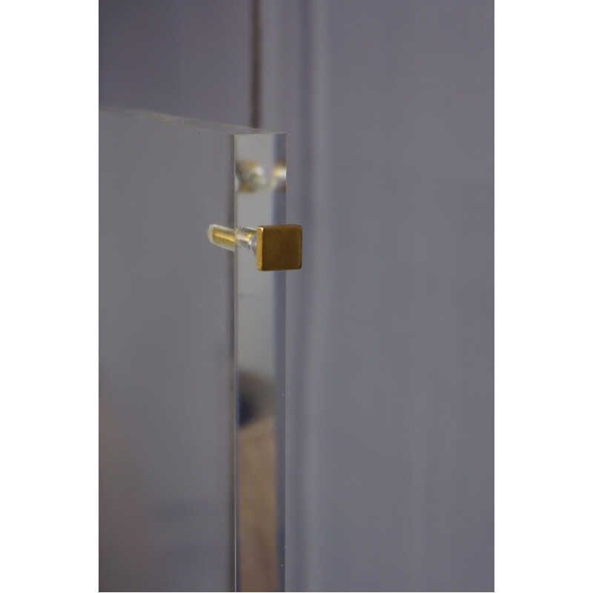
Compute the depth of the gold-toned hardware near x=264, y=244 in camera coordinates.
29.4cm
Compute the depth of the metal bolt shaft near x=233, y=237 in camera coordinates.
31.4cm
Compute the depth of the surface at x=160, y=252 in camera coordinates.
34.8cm
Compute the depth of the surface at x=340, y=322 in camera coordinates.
37.8cm
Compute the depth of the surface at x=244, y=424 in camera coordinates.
32.1cm
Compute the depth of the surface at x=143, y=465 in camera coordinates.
35.5cm
